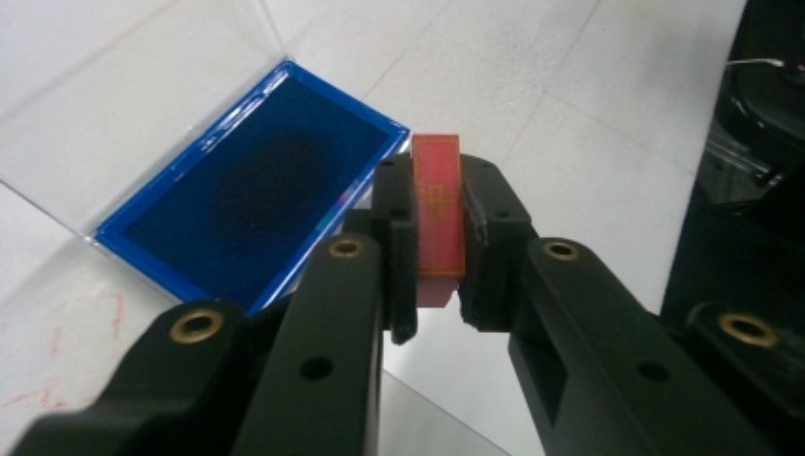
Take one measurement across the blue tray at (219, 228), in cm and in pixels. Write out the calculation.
Physical size ≈ 13.1 cm
Opposite edges: (168, 289), (330, 86)
Size in pixels = √((330 − 168)² + (289 − 86)²) = 260 px
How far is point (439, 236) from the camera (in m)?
0.099
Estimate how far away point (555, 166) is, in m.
0.246
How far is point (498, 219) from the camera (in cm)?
8.5
